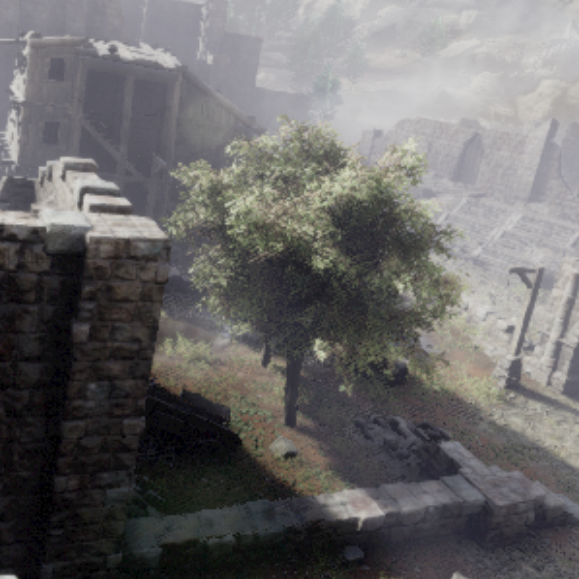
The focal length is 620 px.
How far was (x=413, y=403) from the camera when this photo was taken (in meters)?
22.4

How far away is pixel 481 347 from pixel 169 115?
57.0 feet

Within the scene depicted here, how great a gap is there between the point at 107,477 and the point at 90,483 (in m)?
0.29

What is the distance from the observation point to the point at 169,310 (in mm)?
24245

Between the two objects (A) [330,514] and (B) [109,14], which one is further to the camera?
(B) [109,14]

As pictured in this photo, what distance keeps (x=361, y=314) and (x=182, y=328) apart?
9148mm

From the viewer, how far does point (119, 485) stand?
34.4ft

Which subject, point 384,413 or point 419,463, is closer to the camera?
point 419,463

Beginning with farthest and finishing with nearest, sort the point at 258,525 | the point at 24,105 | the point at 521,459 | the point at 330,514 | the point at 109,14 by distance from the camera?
the point at 109,14 → the point at 24,105 → the point at 521,459 → the point at 330,514 → the point at 258,525

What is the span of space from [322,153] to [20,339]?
1052cm

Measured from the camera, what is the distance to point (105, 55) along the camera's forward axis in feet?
81.9

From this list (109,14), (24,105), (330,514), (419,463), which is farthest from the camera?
(109,14)

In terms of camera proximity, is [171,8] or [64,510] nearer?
[64,510]

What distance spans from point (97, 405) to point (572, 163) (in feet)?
195

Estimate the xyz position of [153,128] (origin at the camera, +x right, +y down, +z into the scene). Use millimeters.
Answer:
(-6999, -8242, 30264)

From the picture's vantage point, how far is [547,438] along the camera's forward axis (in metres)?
22.5

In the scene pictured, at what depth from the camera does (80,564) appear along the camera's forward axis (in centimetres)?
1071

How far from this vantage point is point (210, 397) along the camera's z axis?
1888 cm

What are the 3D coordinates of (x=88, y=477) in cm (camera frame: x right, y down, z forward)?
(-334, 302, 1016)

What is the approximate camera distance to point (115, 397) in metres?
9.85

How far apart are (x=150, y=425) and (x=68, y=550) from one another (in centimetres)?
548

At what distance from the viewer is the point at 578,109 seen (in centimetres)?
7967

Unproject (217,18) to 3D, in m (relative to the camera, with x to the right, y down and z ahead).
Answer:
(-5.47, -20.43, 44.24)
